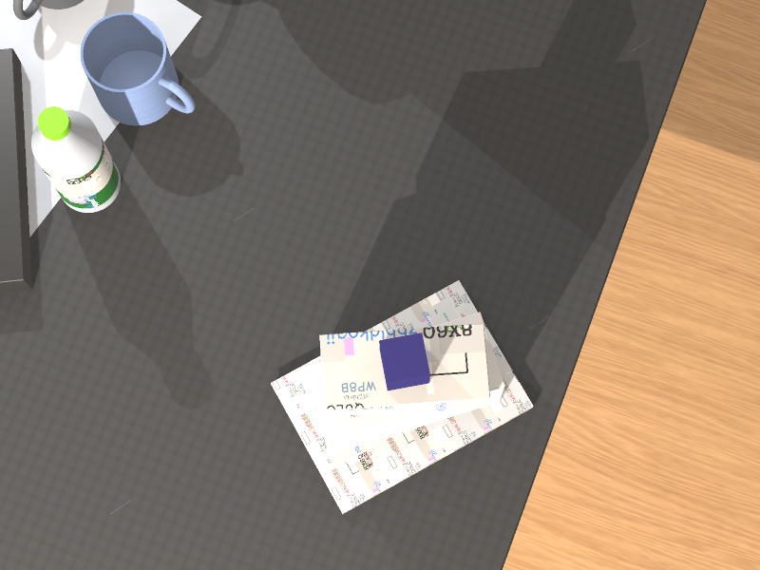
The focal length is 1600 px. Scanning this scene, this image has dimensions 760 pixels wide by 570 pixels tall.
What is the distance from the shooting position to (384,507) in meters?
1.625

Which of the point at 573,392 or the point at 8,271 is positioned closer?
the point at 8,271

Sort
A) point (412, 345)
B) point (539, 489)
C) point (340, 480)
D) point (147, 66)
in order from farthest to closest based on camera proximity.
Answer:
point (539, 489) > point (147, 66) > point (340, 480) > point (412, 345)

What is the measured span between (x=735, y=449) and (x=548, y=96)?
33.12 inches

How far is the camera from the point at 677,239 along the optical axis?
2443 mm

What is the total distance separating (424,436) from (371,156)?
1.017ft

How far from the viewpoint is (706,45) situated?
2.523m

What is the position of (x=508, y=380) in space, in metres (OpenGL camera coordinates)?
(0.132, -0.098, -1.646)

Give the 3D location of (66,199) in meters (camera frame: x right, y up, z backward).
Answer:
(-0.327, 0.089, -1.677)

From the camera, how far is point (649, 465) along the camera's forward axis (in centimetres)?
235.6

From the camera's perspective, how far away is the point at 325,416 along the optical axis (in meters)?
1.547

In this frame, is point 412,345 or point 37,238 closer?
point 412,345

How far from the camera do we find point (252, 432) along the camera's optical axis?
1.646 m

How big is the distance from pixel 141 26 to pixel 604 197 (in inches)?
20.52

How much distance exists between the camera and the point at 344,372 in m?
1.508

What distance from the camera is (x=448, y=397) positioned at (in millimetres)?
1501

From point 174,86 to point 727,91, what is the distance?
44.94 inches
